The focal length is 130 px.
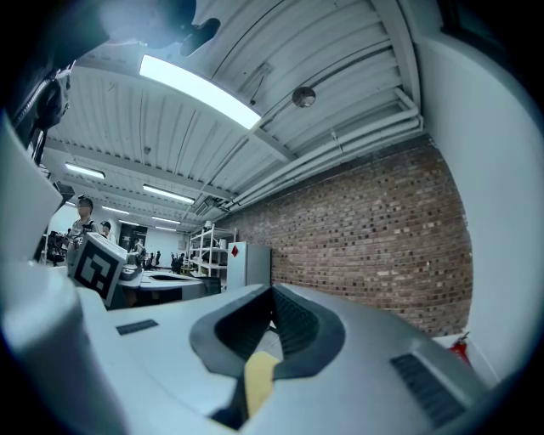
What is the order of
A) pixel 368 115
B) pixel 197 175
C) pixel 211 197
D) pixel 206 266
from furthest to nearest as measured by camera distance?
pixel 211 197
pixel 206 266
pixel 197 175
pixel 368 115

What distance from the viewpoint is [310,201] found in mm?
1814

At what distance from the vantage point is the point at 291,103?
3.658 feet

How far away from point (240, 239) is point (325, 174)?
2207 mm

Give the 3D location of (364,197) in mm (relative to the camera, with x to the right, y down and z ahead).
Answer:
(1054, -249, 1301)

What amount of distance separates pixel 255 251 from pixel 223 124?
1781 millimetres

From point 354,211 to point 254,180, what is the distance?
1972 mm

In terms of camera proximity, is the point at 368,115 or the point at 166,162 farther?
the point at 166,162

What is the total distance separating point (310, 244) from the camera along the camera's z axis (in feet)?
5.520

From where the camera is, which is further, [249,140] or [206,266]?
[206,266]

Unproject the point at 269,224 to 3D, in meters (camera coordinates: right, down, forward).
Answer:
(-0.063, 0.106, 2.323)

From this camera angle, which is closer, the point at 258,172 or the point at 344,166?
the point at 344,166

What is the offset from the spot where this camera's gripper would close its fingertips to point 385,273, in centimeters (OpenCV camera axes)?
(113.8, 50.4, 88.7)

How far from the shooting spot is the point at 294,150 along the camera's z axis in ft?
6.018

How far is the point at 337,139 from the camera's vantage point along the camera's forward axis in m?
1.202

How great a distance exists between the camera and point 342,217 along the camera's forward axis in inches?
56.89

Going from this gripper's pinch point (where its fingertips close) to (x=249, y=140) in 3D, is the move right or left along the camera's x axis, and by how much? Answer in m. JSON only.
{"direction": "left", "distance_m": 0.329}

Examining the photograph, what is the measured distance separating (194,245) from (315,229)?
462.2cm

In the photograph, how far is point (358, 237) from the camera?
1277 millimetres

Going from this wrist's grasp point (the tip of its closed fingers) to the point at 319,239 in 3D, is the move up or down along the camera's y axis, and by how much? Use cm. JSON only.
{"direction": "down", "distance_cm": 21.1}

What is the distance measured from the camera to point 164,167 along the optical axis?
1979 mm

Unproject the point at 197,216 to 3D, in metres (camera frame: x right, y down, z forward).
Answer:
(-2.809, -0.100, 4.368)

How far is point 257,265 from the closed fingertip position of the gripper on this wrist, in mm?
1865

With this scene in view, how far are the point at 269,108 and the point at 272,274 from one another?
7.640 feet

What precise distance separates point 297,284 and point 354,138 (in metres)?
1.990

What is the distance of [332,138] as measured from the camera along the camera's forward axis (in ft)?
5.023

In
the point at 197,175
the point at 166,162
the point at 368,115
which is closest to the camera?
the point at 368,115
